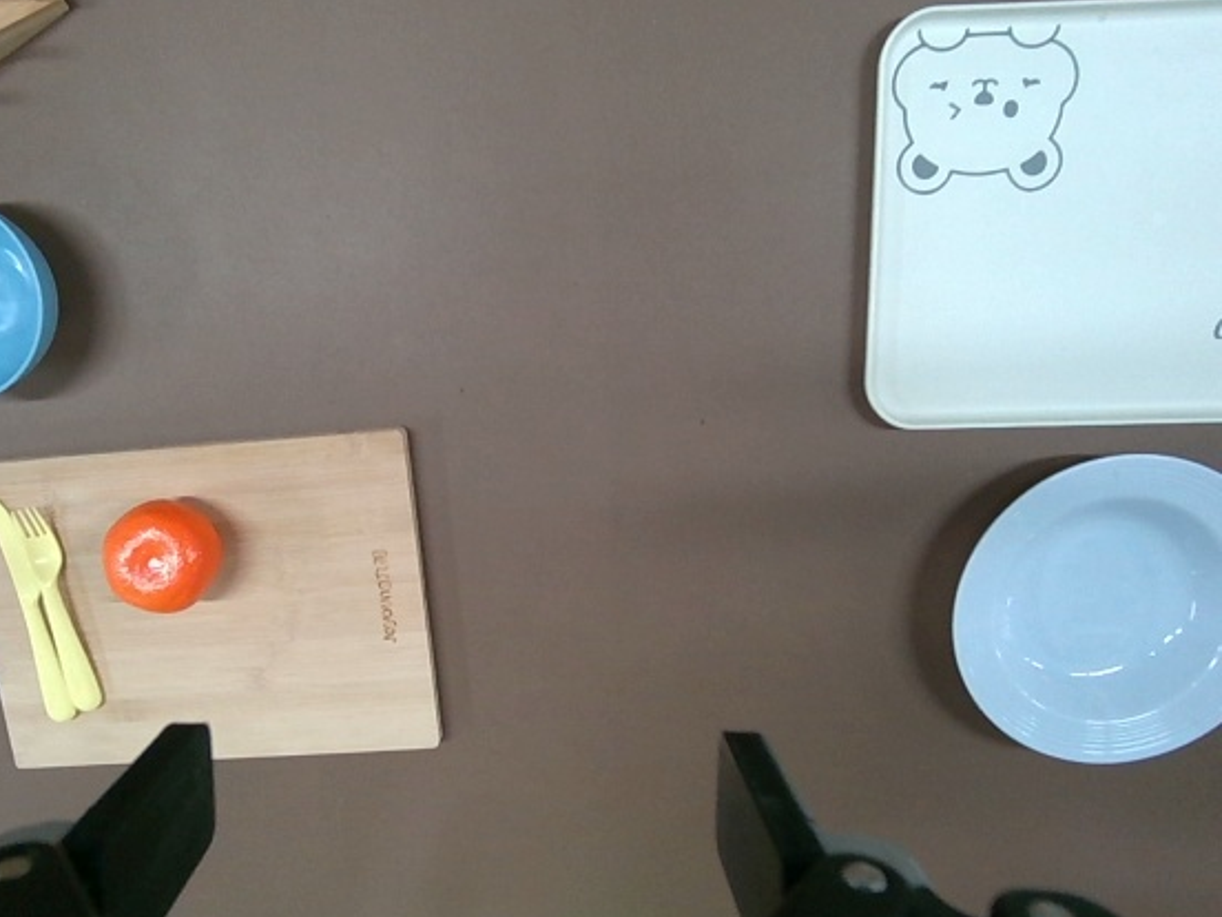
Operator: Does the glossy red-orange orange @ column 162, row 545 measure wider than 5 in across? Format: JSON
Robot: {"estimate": false}
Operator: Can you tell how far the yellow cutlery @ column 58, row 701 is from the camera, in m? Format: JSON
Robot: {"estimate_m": 0.633}
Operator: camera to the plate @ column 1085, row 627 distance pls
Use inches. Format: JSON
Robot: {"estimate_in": 23.8}
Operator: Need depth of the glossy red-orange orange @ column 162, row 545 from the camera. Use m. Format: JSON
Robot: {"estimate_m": 0.555}
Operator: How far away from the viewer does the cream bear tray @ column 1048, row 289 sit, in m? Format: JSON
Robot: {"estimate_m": 0.565}
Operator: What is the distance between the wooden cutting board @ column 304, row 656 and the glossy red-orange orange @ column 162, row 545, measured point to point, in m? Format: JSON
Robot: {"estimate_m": 0.136}
